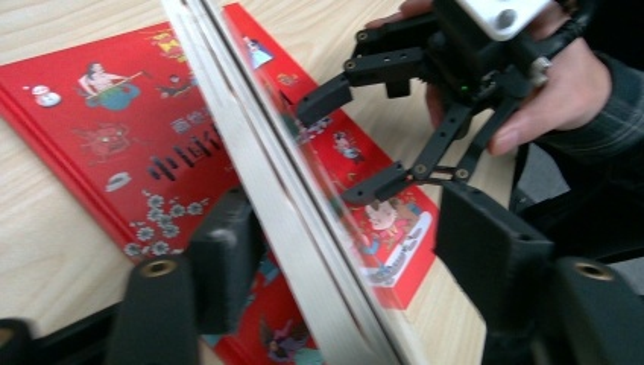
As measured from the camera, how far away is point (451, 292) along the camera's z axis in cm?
23.2

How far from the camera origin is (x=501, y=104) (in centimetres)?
18.4

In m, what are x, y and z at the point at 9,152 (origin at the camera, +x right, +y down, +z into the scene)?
(-0.152, -0.015, 0.160)

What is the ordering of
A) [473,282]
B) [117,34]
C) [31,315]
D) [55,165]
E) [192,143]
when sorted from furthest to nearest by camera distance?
1. [117,34]
2. [192,143]
3. [55,165]
4. [31,315]
5. [473,282]

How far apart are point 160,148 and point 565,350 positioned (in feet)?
0.617

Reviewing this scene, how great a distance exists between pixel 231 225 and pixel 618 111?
271mm

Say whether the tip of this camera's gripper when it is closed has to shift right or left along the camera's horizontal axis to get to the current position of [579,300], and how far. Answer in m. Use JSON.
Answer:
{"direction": "right", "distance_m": 0.036}

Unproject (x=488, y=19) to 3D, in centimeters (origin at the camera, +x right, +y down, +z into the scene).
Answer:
(7.6, -7.5, 15.0)

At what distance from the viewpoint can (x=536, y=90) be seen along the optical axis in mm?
193

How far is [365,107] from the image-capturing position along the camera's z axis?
284mm

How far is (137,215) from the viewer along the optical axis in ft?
0.531

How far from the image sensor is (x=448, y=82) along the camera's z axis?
0.195 m

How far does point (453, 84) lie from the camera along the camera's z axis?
0.631 ft

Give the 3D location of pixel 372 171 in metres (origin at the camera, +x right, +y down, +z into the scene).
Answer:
(0.037, -0.009, 0.241)

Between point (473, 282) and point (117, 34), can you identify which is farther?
point (117, 34)

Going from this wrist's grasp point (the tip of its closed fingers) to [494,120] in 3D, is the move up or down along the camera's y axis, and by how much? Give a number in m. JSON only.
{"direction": "up", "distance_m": 0.042}

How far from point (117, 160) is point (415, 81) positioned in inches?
10.78

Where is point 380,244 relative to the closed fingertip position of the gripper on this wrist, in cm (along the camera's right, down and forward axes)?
(2.8, 3.2, 10.1)

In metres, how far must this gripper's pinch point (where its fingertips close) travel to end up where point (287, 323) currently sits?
0.089

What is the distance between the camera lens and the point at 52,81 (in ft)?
0.569

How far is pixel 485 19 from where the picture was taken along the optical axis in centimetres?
15.1

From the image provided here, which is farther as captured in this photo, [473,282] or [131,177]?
[131,177]

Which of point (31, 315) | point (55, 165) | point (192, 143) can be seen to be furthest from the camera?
point (192, 143)

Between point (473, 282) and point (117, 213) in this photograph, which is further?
point (117, 213)

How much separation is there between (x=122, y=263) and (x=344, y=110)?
189 mm

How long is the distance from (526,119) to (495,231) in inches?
5.62

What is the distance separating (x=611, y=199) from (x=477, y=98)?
0.307m
